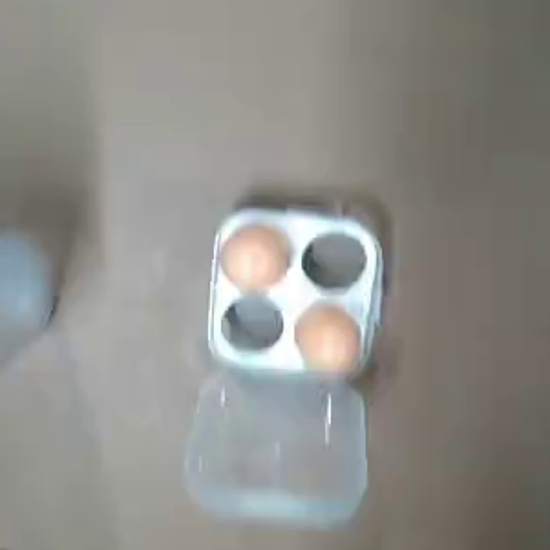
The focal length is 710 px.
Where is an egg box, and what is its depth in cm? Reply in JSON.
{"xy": [296, 287], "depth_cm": 45.0}
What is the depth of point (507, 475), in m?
0.505
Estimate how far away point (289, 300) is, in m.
0.452
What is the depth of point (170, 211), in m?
0.467
